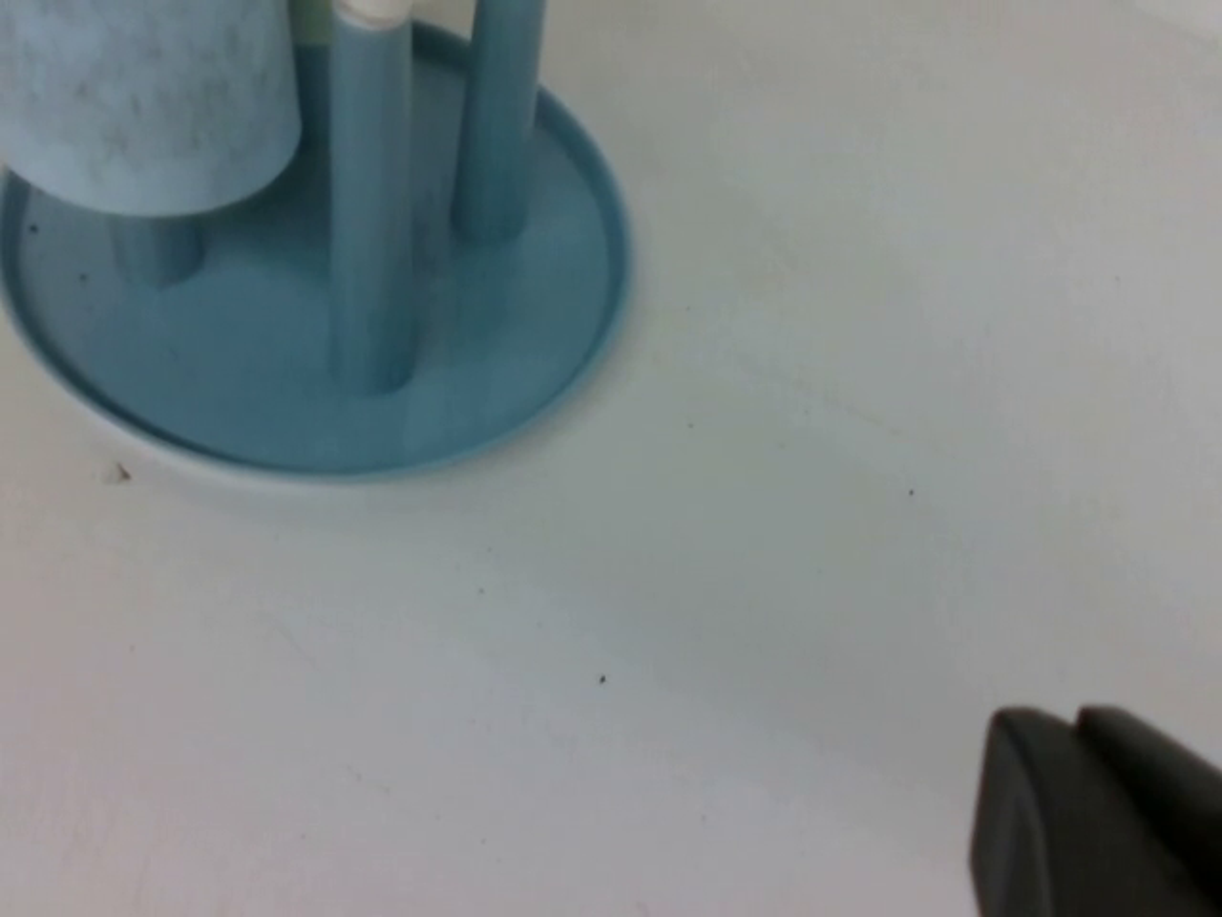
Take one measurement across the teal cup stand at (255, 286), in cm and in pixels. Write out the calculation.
True size ≈ 18.9 cm
Opposite edges: (49, 368), (598, 152)
Apparent size = √((598 - 49)² + (368 - 152)²) = 590 px
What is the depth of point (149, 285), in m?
0.34
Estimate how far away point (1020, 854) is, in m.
0.10
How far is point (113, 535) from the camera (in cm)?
30.7
